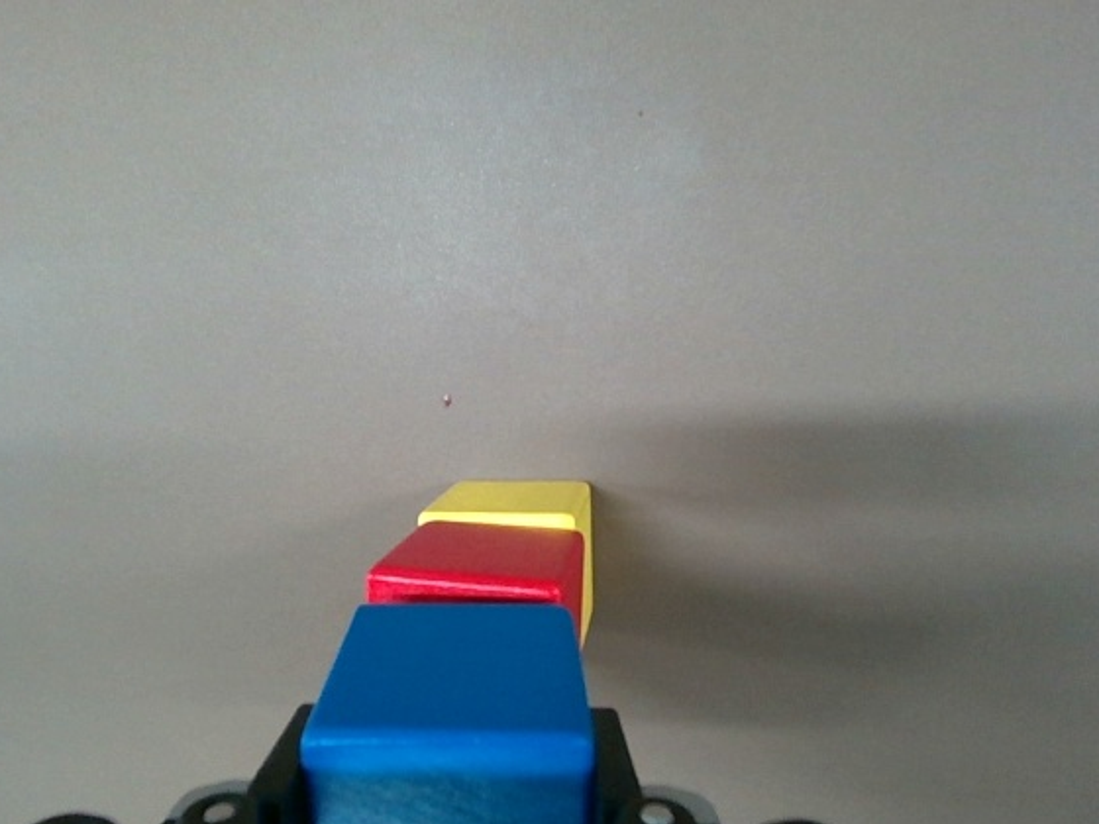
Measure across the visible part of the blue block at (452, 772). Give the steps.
Physical size ≈ 4.8 cm
Endpoints: (307, 772), (591, 772)
Size in the image = 591 - 307 = 284 px
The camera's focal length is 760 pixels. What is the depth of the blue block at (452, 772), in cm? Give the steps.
Depth = focal length × physical size / size in the image = 760 × 4.8 / 284 = 12.8 cm
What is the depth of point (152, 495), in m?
0.305
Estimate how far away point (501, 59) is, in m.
0.247
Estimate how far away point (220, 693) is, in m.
0.318
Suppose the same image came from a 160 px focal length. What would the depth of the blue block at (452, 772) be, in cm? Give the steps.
Depth = focal length × physical size / size in the image = 160 × 4.8 / 284 = 2.7 cm
